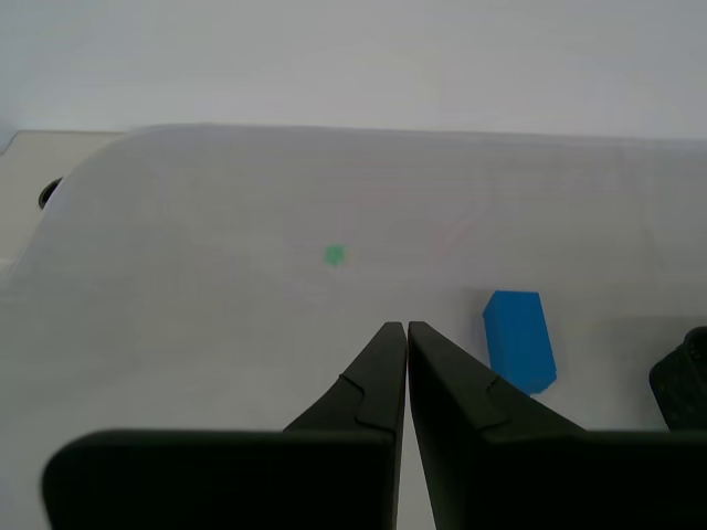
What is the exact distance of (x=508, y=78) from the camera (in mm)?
477

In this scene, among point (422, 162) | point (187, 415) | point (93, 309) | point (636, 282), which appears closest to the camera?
point (187, 415)

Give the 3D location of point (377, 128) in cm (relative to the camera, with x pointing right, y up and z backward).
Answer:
(2.0, 17.3, -53.3)

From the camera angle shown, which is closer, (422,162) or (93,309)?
(93,309)

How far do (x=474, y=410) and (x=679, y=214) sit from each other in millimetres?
555

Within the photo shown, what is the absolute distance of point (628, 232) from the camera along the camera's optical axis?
471 mm

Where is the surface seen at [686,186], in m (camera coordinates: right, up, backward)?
(0.389, 0.099, -0.512)

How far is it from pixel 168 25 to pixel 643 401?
0.56 metres

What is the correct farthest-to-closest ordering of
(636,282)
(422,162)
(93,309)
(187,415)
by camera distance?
(422,162) > (636,282) > (93,309) > (187,415)

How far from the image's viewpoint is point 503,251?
0.45m

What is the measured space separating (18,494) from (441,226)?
0.42m

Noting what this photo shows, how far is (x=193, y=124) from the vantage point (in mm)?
524

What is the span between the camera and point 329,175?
1.640 feet

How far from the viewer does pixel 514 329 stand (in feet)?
1.18

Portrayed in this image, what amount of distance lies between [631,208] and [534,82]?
7.11 inches

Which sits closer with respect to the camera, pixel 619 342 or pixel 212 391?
pixel 212 391

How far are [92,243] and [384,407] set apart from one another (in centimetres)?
47.1

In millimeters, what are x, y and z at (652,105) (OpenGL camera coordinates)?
(341, 192, -503)

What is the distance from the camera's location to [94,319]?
0.39m

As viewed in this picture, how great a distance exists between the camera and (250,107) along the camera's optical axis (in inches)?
19.90

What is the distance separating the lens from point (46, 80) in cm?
47.6

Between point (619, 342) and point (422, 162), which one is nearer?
point (619, 342)

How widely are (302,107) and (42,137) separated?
0.32m
